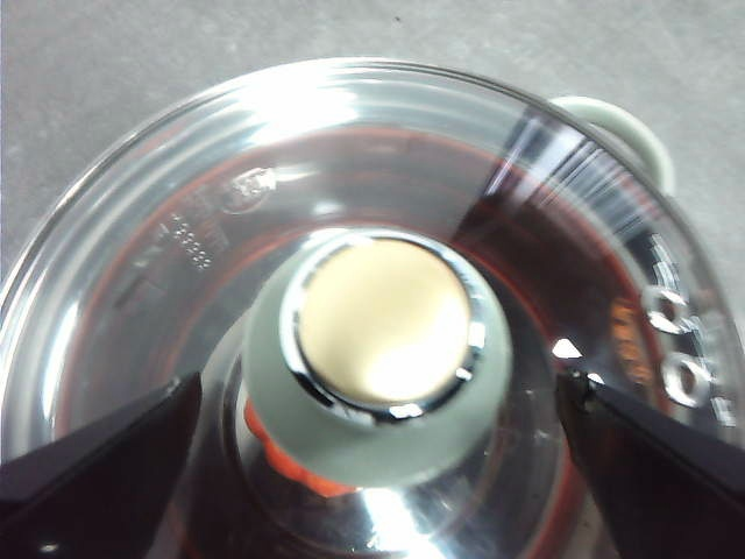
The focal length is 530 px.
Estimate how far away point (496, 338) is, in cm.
14.0
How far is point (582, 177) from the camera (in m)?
0.212
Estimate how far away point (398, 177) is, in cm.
22.6
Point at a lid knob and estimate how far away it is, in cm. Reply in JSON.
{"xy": [384, 348], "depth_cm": 11.9}
